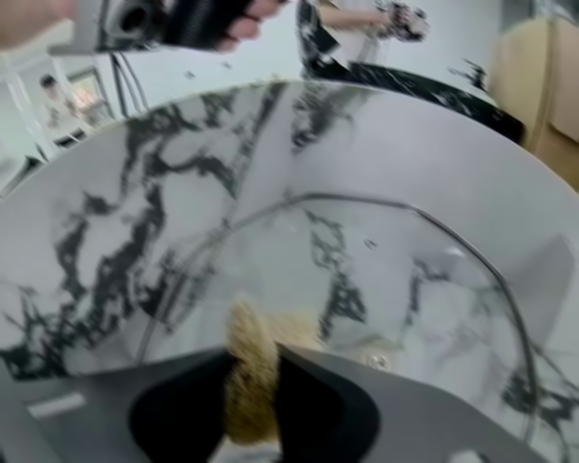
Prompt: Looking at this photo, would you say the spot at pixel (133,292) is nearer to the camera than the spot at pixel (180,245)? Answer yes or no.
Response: Yes

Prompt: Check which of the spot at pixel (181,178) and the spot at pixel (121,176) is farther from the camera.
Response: spot at pixel (181,178)

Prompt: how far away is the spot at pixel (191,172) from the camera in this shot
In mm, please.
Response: 111

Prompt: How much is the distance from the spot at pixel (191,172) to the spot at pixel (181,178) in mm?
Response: 9

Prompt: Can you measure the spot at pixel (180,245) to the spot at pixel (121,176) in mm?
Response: 64

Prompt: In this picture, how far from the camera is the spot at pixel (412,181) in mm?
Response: 180

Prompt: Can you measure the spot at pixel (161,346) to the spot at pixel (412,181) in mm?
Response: 290

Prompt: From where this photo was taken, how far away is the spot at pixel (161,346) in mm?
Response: 127

